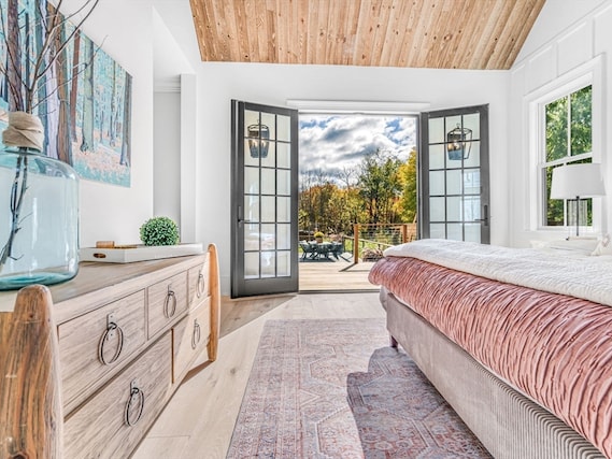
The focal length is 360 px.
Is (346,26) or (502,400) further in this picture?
(346,26)

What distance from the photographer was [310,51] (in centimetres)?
416

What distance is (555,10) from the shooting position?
3633mm

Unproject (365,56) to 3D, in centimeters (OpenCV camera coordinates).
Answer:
(70, -204, 423)

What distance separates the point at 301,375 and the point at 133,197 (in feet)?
5.11

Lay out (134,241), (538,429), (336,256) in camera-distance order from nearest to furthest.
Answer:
(538,429) < (134,241) < (336,256)

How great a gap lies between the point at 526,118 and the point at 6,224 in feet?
15.8

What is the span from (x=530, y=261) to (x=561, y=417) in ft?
2.05

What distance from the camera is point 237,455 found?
1.32m

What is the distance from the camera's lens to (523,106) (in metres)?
4.18

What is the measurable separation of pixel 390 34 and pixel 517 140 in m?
1.95

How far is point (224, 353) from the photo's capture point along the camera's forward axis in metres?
2.37

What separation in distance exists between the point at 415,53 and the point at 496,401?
4144mm

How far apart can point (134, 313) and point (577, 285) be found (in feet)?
4.09

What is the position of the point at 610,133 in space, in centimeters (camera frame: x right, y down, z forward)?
(257, -81, 300)

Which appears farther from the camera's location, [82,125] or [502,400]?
[82,125]

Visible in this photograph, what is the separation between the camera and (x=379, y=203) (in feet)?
30.0

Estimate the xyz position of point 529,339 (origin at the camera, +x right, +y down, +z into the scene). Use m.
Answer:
(0.52, 0.26, 0.83)

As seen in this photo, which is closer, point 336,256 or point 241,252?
point 241,252

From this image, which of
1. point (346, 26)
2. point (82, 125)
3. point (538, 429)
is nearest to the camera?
point (538, 429)

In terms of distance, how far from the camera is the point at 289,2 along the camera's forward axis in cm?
371

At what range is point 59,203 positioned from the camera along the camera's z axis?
98cm

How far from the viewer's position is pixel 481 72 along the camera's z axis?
4424 mm
